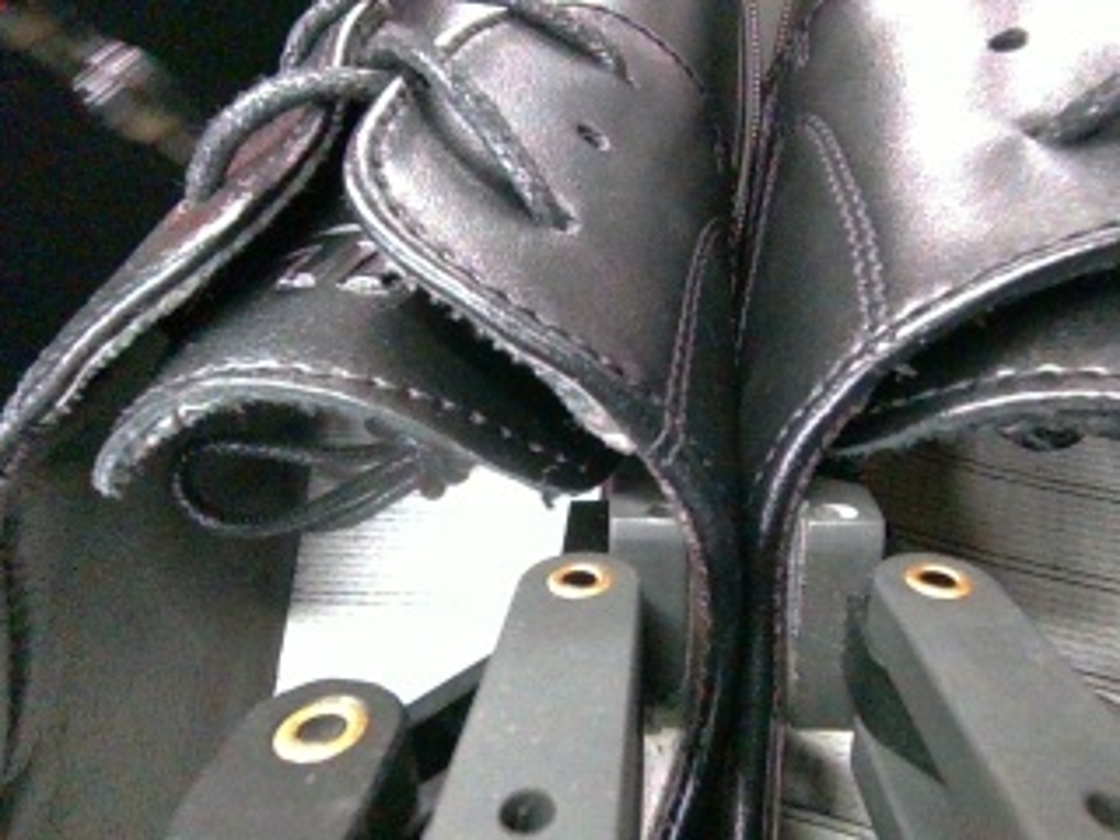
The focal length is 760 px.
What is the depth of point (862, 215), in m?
0.090
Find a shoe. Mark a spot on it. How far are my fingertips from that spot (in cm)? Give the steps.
Where the fingertips would meet: at (712, 463), depth ≈ 11.2 cm
Shoe: at (533, 309), depth ≈ 8.1 cm
Forward = object depth - fingertip depth = 8.1 - 11.2 = -3.1 cm
Right of the fingertips ≈ -2.1 cm
Down from the fingertips ≈ -1.8 cm
Total distance = √(forward² + right² + down²) = √((-3.1)² + (-2.1)² + (-1.8)²) = 4.2 cm
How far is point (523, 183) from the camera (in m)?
0.087
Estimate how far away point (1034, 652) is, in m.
0.066
